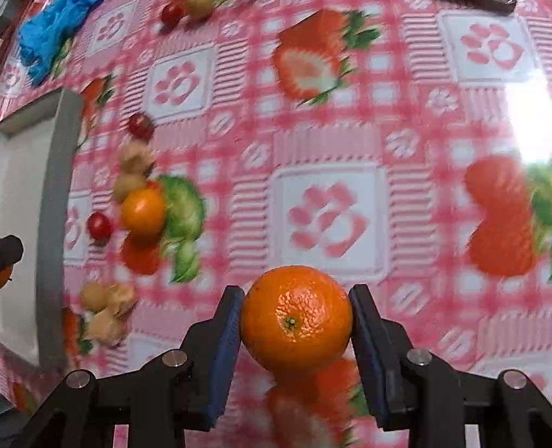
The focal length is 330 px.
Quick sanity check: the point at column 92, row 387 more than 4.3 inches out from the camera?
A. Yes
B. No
B. No
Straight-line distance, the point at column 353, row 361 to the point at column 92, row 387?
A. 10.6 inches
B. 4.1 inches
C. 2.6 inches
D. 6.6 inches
D. 6.6 inches
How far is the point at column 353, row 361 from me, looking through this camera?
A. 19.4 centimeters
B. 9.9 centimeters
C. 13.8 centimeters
A. 19.4 centimeters
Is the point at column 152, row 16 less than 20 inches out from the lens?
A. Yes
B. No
A. Yes
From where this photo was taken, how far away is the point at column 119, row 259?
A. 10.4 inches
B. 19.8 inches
A. 10.4 inches
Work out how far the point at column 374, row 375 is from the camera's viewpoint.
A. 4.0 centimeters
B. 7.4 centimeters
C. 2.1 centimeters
B. 7.4 centimeters
